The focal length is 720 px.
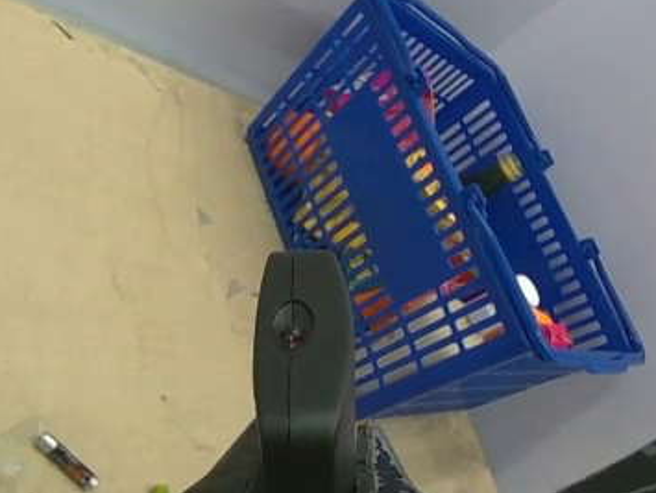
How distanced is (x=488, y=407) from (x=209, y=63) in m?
0.495

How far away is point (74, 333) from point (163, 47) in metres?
0.371

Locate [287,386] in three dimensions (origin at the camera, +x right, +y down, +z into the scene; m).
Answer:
(-0.005, 0.018, 0.093)

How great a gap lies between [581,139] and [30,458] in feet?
2.247

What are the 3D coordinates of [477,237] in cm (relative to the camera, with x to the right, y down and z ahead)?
(11.5, -0.6, 55.1)

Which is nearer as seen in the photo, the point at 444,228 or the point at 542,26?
the point at 444,228

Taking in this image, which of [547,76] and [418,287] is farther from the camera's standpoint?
[547,76]

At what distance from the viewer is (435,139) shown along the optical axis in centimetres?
58.8

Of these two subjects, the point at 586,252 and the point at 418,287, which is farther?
the point at 586,252

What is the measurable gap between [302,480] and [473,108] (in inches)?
32.46

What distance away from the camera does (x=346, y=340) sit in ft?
0.319

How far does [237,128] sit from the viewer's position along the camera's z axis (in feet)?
2.515

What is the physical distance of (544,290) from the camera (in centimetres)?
78.8

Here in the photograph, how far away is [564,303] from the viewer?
772 mm

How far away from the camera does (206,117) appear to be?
73.3 cm

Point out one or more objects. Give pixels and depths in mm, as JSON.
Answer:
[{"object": "remote", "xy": [307, 353], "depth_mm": 96}]

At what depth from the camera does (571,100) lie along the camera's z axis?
86.0cm

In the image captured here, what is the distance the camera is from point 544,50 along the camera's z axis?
89.8 cm
